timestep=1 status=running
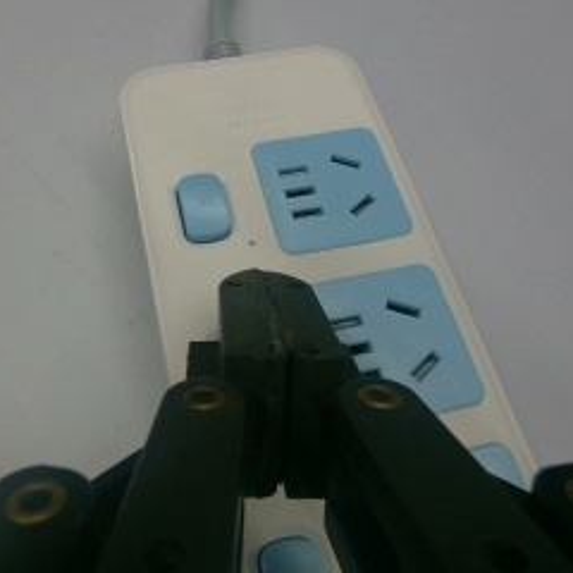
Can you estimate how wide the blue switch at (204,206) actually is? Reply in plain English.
Something like 0.5 in.

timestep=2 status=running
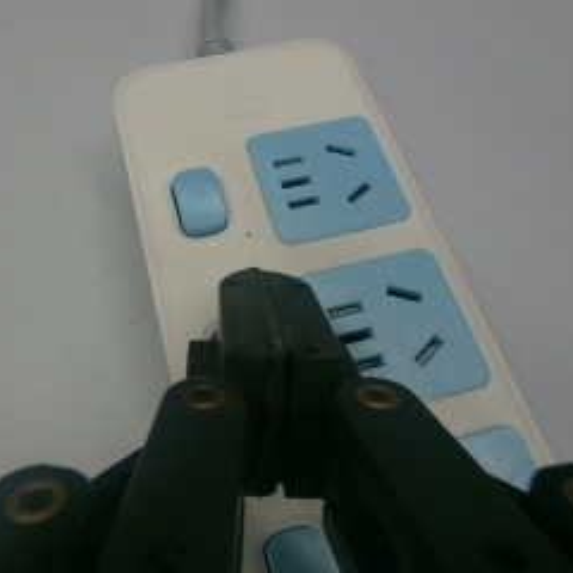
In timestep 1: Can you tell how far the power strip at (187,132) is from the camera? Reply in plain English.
That's 5.5 in.

